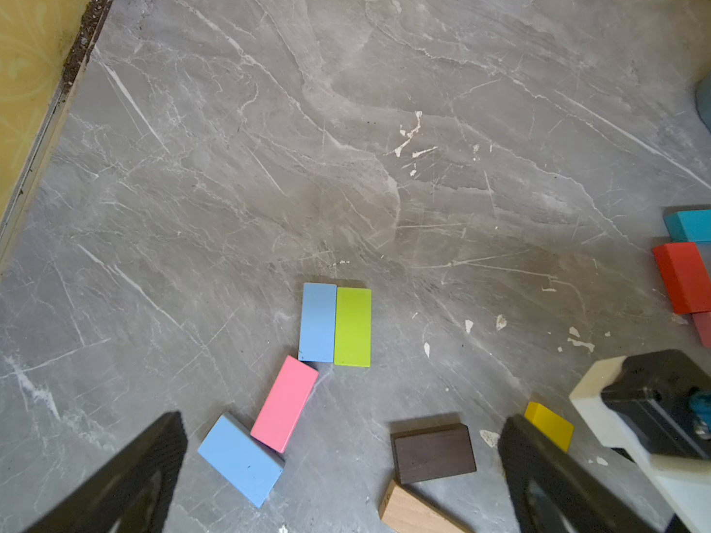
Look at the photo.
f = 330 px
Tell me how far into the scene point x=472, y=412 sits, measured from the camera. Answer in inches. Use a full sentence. From where the picture was taken, point x=472, y=412 is about 11 inches away.
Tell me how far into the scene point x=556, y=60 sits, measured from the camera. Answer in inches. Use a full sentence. From where the picture was taken, point x=556, y=60 is about 15 inches away.
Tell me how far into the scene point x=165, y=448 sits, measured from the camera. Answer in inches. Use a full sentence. From where the picture was taken, point x=165, y=448 is about 4 inches away.
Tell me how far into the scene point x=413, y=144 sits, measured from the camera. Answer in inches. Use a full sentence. From where the picture was taken, point x=413, y=144 is about 14 inches away.
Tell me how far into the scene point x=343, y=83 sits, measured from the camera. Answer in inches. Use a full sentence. From where the picture was taken, point x=343, y=83 is about 14 inches away.
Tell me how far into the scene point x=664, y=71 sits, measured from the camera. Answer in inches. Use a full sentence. From where the picture was taken, point x=664, y=71 is about 16 inches away.
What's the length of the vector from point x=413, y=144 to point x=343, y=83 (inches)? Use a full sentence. The straight-line distance between point x=413, y=144 and point x=343, y=83 is 4 inches.
